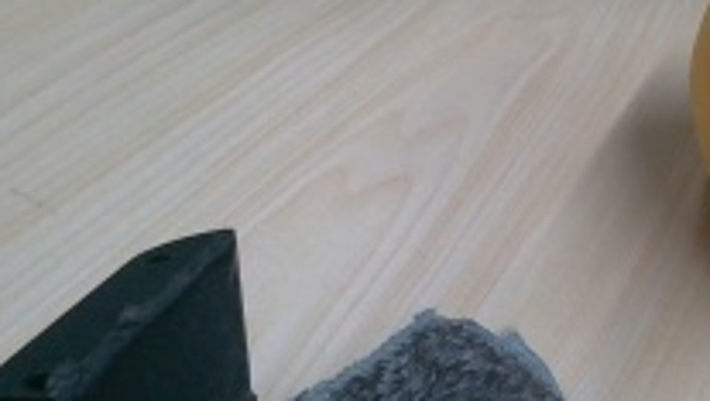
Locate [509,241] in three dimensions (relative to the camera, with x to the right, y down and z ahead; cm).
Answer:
(5.2, 1.4, 24.6)

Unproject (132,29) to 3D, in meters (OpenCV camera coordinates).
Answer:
(-0.088, -0.069, 0.326)

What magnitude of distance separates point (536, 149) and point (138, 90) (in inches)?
5.93

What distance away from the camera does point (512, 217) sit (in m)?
0.253

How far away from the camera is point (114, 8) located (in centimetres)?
33.5

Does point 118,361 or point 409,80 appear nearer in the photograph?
point 118,361

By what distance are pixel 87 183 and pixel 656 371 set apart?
192mm

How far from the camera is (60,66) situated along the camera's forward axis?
30.6 centimetres

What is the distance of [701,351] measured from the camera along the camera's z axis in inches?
8.44

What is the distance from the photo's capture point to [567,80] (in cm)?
30.9

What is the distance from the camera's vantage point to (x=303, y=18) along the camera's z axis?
334 mm

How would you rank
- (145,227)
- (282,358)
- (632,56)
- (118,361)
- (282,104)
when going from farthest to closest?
(632,56), (282,104), (145,227), (282,358), (118,361)

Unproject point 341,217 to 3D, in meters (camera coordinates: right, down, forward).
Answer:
(-0.003, 0.006, 0.253)

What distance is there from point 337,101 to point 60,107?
0.098m

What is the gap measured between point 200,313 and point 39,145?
213 mm

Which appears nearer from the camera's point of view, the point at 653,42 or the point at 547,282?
the point at 547,282

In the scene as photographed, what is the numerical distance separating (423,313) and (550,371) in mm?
41

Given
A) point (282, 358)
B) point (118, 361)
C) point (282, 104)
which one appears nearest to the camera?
point (118, 361)

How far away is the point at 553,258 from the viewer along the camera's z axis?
9.46 inches

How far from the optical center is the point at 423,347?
200mm

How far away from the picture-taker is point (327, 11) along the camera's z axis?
339mm

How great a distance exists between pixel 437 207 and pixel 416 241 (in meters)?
0.017

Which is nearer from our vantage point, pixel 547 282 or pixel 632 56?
pixel 547 282
